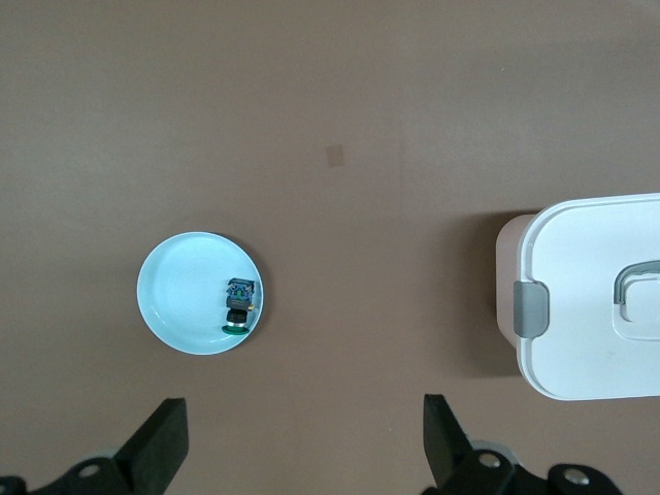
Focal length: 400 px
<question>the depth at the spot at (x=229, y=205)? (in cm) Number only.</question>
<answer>58.3</answer>
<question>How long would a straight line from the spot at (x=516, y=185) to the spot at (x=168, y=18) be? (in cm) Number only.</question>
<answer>54.5</answer>
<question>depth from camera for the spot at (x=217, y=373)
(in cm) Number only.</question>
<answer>62.0</answer>
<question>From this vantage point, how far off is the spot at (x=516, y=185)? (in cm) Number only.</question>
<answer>58.3</answer>
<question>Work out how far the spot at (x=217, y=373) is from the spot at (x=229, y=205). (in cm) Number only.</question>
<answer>26.1</answer>
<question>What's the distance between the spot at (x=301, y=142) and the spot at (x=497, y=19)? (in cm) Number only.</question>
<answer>32.2</answer>
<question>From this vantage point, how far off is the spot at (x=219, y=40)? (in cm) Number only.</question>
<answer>55.1</answer>
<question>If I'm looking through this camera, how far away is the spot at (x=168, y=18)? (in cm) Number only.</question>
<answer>54.6</answer>
